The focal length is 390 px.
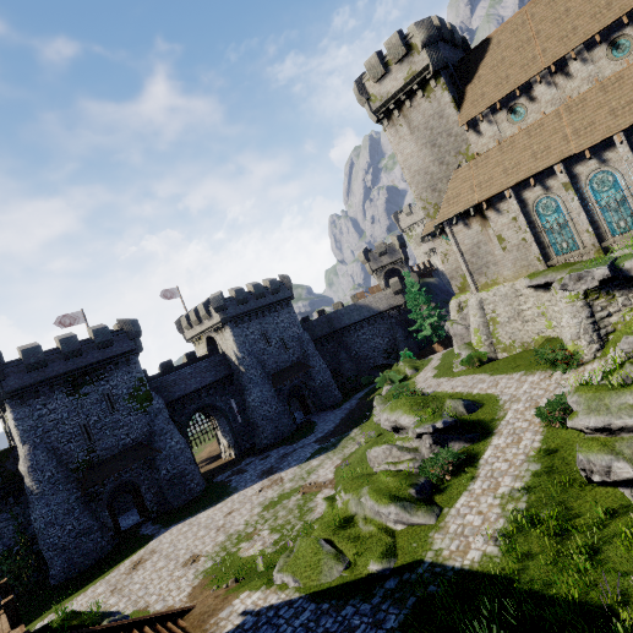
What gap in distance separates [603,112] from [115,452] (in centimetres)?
4198

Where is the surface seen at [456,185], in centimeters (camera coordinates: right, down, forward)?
(1009, -951, 2746)

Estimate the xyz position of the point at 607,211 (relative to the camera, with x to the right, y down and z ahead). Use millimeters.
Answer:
(16520, -6007, 21469)

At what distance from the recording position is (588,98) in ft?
70.0

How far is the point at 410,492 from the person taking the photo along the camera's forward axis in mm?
14927

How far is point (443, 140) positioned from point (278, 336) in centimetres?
2847

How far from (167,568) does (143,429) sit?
14.5 m

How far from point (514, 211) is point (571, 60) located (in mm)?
9485

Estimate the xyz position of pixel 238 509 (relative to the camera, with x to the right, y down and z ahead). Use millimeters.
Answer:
(-5332, 13146, 27988)

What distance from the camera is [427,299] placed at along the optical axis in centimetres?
4718

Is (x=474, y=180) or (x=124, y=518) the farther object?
(x=124, y=518)

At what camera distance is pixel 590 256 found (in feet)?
74.3

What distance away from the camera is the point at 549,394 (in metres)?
17.8

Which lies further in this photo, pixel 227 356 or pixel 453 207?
pixel 227 356

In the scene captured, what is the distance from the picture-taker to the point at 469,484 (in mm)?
14618

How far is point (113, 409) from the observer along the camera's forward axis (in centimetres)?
3477

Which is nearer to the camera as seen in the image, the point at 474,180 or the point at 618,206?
the point at 618,206

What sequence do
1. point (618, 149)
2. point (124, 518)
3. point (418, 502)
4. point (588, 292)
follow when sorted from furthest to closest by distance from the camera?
point (124, 518) → point (618, 149) → point (588, 292) → point (418, 502)

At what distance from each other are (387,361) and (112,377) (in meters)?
33.4

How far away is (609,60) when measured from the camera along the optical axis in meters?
21.5

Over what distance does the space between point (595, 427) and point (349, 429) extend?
26.4 meters

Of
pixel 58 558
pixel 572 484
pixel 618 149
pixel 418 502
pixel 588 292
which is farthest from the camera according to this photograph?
pixel 58 558

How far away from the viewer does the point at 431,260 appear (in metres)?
69.3
